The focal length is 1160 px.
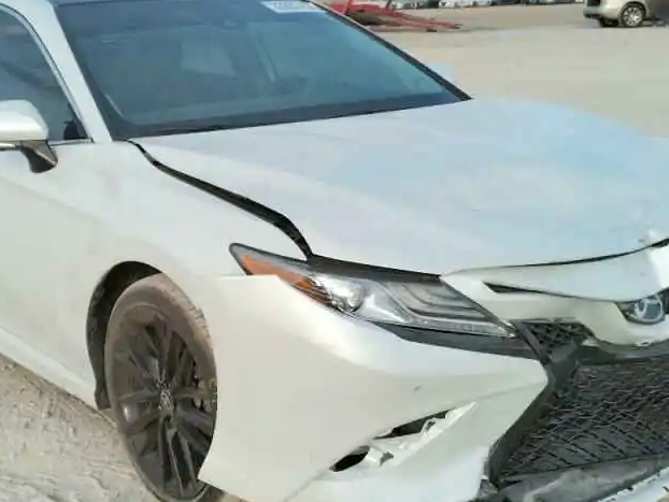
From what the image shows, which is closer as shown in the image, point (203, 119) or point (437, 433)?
point (437, 433)

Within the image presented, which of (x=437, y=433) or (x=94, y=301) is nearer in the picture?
(x=437, y=433)

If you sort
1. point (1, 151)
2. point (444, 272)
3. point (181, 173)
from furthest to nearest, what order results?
point (1, 151), point (181, 173), point (444, 272)

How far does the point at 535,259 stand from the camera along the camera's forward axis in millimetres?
2926

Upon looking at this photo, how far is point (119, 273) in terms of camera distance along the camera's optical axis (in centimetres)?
356

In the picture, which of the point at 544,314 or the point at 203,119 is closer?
the point at 544,314

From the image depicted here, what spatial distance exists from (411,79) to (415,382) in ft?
6.87

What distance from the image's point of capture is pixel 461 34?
100ft

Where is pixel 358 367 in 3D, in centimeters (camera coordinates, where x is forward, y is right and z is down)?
(282, 6, 28)

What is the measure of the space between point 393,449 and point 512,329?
0.42 metres

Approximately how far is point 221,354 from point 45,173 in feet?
3.61

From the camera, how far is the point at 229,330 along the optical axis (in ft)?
10.0

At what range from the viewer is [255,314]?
117 inches

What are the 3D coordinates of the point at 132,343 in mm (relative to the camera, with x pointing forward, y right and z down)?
(3485, -614, 282)

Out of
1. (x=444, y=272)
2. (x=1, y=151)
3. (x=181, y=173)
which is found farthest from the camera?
(x=1, y=151)

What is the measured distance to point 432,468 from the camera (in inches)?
115

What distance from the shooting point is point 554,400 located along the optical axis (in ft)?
9.65

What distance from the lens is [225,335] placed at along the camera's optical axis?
10.1 ft

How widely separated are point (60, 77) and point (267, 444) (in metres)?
1.65

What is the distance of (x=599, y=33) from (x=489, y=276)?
27.7 meters

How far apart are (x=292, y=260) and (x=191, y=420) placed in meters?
0.69

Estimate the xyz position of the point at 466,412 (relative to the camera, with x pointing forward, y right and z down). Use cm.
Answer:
(287, 32, 40)

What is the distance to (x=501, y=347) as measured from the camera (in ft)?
9.43
